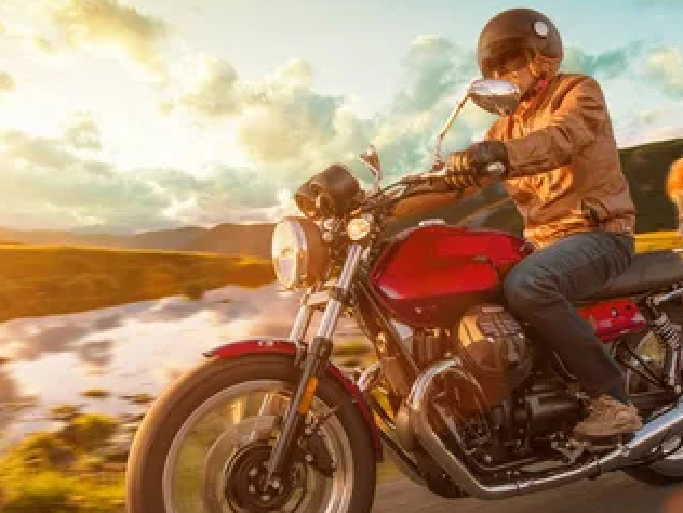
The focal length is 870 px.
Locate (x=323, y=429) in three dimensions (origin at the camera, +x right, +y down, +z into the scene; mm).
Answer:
(-70, 643, 3222)

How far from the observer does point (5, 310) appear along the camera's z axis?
1432cm

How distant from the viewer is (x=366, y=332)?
3512 millimetres

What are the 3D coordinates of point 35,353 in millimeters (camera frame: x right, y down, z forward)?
(-3584, 1140, 9913)

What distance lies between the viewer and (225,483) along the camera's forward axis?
9.99ft

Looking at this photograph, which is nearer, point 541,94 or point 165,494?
point 165,494

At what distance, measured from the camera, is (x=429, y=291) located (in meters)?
3.41

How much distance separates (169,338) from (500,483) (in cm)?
752

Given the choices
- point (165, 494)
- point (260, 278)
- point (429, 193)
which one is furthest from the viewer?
point (260, 278)

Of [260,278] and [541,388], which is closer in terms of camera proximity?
[541,388]

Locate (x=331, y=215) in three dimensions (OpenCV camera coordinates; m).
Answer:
(-0.04, -0.15, 3.22)

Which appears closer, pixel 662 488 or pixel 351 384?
pixel 351 384

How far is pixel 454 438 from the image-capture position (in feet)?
11.1

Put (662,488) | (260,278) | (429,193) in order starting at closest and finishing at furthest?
1. (429,193)
2. (662,488)
3. (260,278)

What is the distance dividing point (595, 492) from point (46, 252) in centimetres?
1983

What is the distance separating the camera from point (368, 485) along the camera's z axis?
323 cm

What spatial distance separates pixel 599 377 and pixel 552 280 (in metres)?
0.49

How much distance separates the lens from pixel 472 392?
3.51 metres

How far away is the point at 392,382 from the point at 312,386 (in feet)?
1.60

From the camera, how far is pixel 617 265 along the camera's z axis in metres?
3.92

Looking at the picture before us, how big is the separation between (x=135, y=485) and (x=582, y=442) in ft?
6.40

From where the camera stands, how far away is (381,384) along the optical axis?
3.60 meters

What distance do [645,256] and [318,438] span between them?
1918mm
